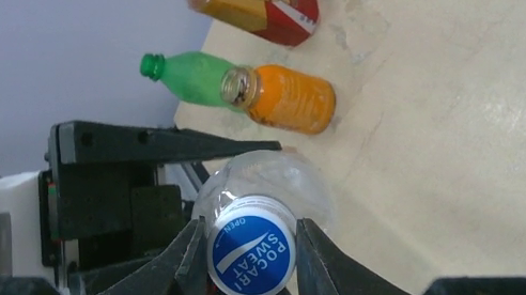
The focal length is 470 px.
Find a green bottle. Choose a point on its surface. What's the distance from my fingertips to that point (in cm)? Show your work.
Where the fingertips would meet: at (253, 231), depth ≈ 14.6 cm
Green bottle: at (190, 71), depth ≈ 52.5 cm
Forward = object depth - fingertip depth = 52.5 - 14.6 = 37.9 cm
Right of the fingertips ≈ -7.6 cm
Down from the fingertips ≈ -8.8 cm
Straight-line distance = √(forward² + right² + down²) = √(37.9² + (-7.6)² + (-8.8)²) = 39.6 cm
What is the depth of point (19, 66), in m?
0.672
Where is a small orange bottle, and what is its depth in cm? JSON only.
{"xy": [284, 97], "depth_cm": 44.9}
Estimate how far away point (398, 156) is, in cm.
41.8
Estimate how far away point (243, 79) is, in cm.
44.0
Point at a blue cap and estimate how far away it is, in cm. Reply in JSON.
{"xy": [250, 238], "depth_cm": 12.6}
